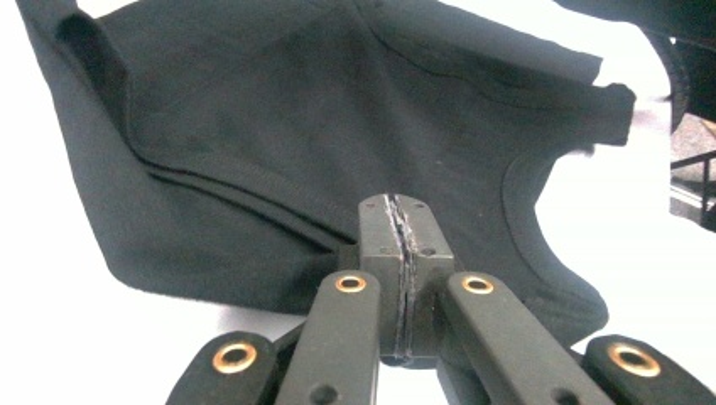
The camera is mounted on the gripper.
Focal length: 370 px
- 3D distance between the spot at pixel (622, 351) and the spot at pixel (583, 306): 4.7 in
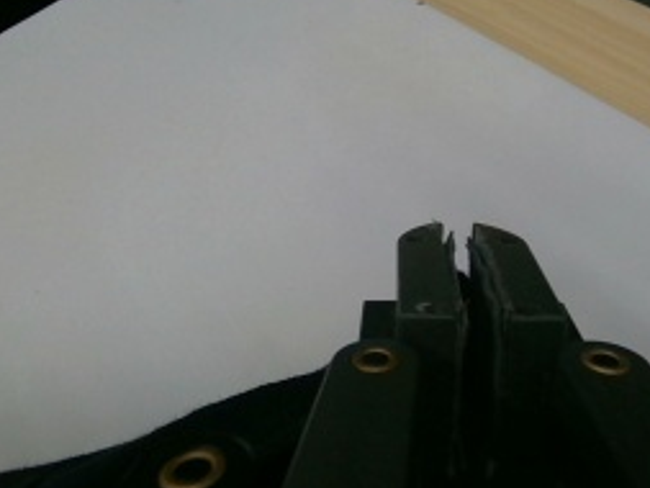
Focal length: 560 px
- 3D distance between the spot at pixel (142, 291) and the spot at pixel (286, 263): 2.6 in
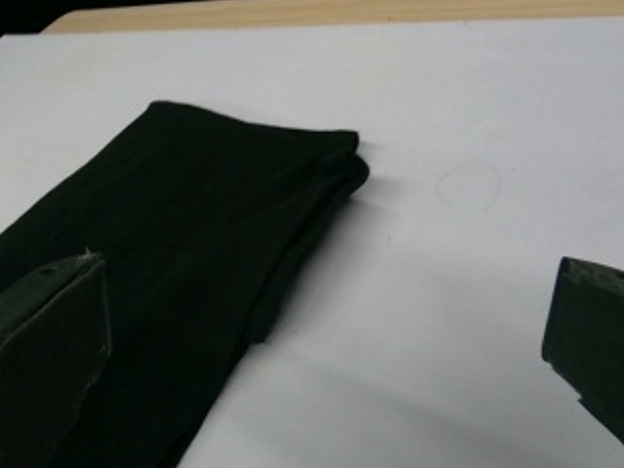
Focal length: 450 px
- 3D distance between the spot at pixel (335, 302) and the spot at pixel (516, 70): 6.9 in
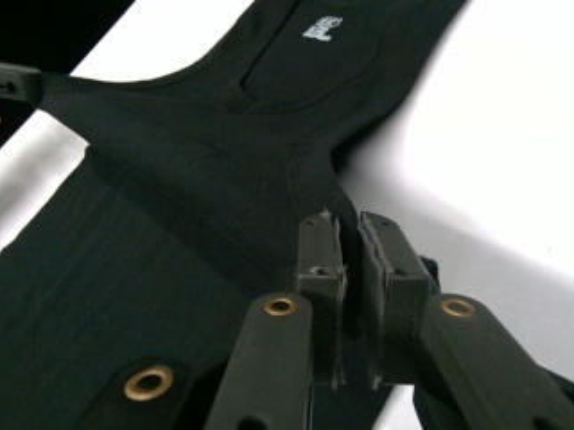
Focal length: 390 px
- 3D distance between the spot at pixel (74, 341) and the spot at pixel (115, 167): 5.8 in
